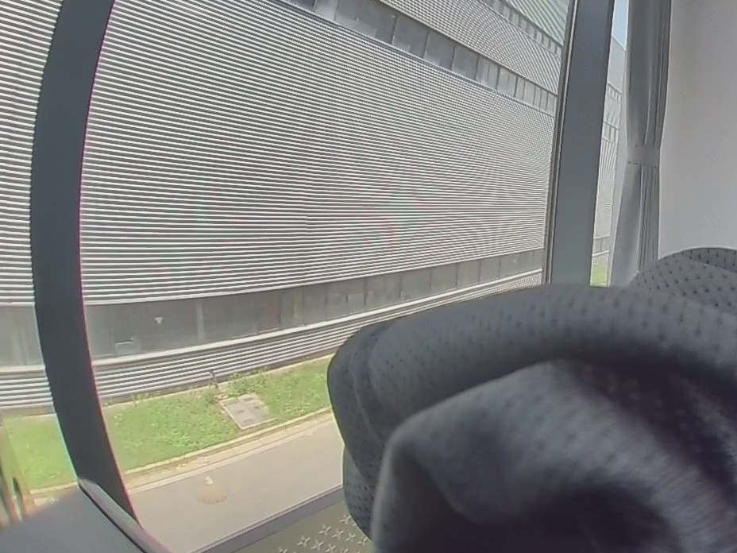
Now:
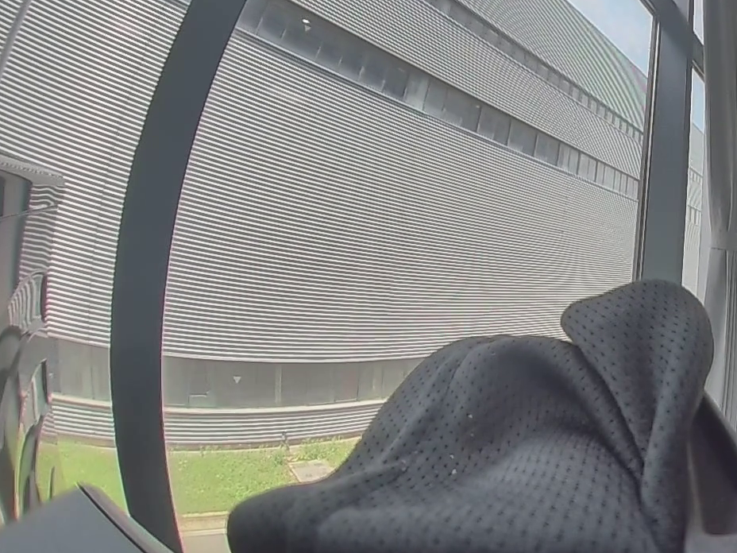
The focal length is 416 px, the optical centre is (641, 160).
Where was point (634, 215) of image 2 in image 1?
[553, 130]
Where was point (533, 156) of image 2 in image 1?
[450, 70]
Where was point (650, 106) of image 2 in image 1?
[572, 19]
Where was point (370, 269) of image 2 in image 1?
[286, 189]
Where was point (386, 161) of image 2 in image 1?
[298, 75]
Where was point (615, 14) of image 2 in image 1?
out of view
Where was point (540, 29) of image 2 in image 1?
out of view
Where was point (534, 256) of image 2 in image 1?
[452, 170]
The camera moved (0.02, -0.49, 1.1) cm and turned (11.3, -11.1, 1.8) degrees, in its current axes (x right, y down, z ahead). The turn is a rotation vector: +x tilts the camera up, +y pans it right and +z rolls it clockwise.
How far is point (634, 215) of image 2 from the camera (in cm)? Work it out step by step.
Match in image 1: (553, 130)
Lens distortion: small
Without the rotation = (553, 130) rotated by (-11.3, 11.1, -1.8) degrees = (635, 214)
Shift in x = 635 - 634 = 1 px, too small to triangulate
Depth ≈ 149.0 cm
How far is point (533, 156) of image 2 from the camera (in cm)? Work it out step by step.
Match in image 1: (450, 70)
Lens distortion: too large to triangulate
Depth ≈ 105.8 cm
